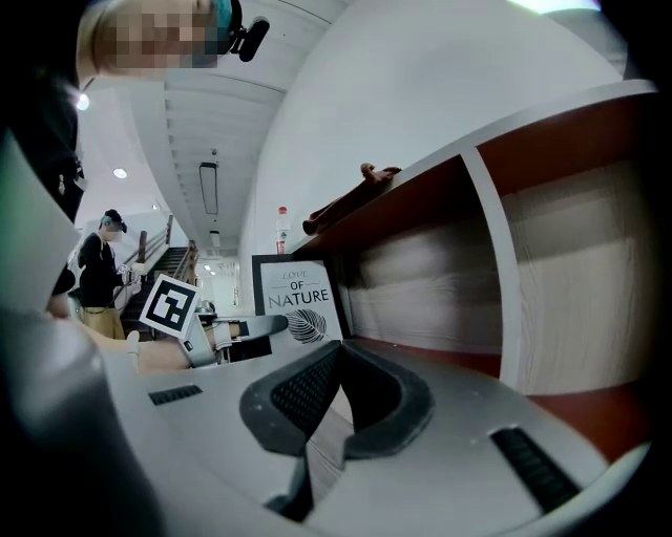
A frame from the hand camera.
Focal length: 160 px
The range from the camera to the surface at [282, 237] is 55.1 centimetres.
The range from the camera to the surface at [384, 309] is 29.2 centimetres.
The range from the camera to the surface at [253, 187] is 179.2 centimetres.
The range from the camera to the surface at [375, 235] is 26.6 centimetres.
The range from the camera to the surface at [228, 333] is 16.6 centimetres.
The range from the camera to the surface at [332, 230] is 21.3 centimetres.
The distance from the camera to the surface at [353, 300] is 36.4 centimetres.
